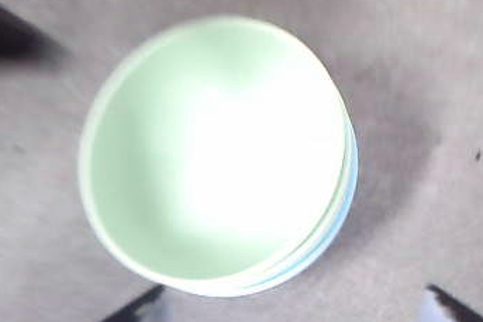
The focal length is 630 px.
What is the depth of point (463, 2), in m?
0.40
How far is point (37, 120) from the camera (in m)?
0.44
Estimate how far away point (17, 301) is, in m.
0.40
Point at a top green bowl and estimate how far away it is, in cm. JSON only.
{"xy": [211, 146], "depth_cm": 37.9}
